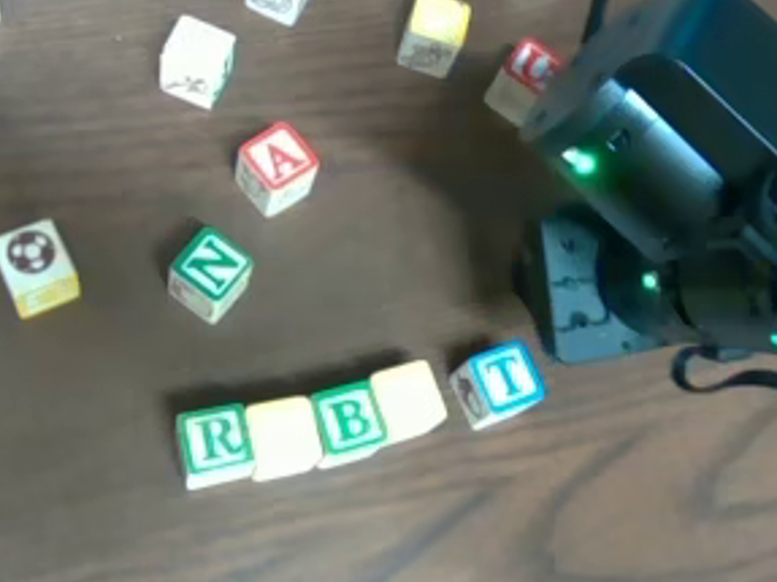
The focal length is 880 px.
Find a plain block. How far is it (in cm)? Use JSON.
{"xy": [33, 258], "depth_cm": 40.0}
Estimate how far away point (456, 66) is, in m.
0.508
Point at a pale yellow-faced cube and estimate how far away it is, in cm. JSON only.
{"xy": [280, 420], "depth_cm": 39.5}
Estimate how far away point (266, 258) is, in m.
0.452
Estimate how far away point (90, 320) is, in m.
0.427
